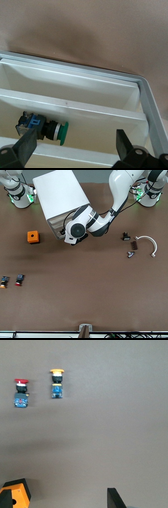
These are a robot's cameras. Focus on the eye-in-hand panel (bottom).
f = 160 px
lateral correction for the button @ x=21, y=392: left
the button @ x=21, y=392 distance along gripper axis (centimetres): 31
